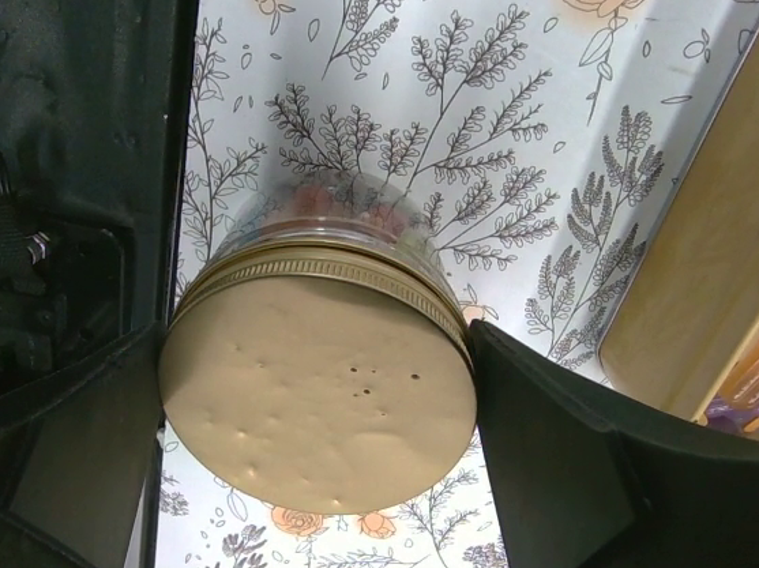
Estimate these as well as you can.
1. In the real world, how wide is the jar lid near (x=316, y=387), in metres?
0.07 m
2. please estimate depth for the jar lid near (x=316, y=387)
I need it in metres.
0.13 m
